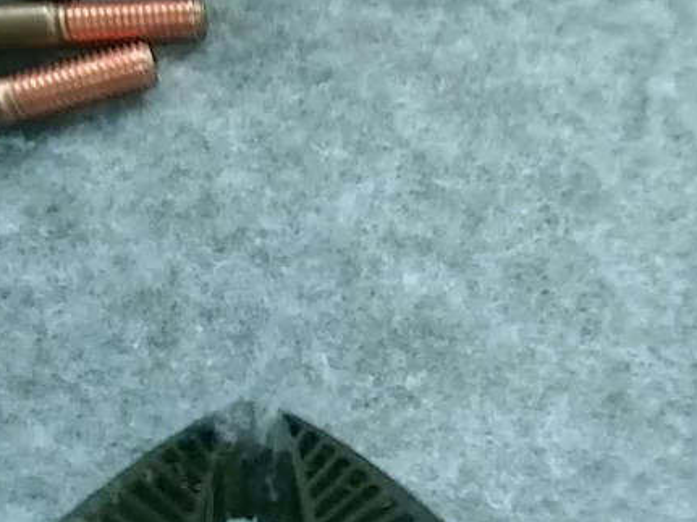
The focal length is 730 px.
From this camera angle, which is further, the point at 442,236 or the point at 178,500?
the point at 442,236

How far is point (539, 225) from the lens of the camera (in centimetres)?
14.3

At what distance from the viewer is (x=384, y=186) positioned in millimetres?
144

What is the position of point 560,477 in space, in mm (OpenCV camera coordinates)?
(39, 40, 135)

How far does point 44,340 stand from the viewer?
0.452 feet

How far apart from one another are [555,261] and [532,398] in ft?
0.09

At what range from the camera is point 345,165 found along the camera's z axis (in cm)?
14.5

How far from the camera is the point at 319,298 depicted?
14.0 centimetres

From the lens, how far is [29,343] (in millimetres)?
138

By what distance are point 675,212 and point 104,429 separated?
0.382 feet

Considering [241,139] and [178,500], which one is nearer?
[178,500]

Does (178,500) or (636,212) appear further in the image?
(636,212)

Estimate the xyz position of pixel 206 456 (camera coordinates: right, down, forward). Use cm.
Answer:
(-2.2, 3.1, 11.3)

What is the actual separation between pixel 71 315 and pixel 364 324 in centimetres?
5.7

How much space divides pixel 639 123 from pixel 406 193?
4.7cm

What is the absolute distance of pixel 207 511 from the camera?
0.10 metres

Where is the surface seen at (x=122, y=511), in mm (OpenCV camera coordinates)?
(-30, 34, 96)

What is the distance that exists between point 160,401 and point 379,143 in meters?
0.07

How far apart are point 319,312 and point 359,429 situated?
2.3cm

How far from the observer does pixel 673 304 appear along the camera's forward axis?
141 millimetres

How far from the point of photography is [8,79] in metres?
0.14
